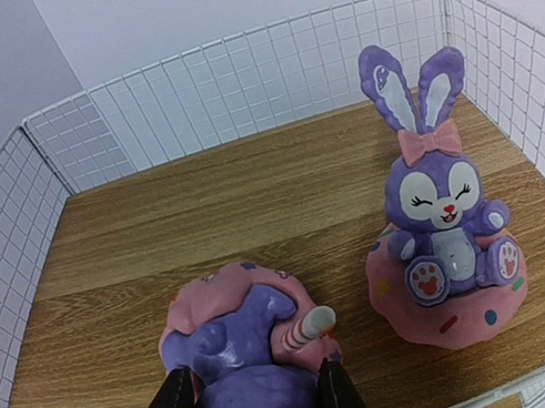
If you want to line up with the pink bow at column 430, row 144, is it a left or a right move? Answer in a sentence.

To reach the pink bow at column 430, row 144, the hand has to go right.

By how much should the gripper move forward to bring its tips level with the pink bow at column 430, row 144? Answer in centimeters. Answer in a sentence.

Measured along the approach axis, the fingertips are short of the pink bow at column 430, row 144 by 5.1 centimeters.

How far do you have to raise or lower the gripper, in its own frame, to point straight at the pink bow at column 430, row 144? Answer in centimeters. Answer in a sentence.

The gripper's vertical error to the pink bow at column 430, row 144, expressed in its own frame, is 5.0 centimeters up.

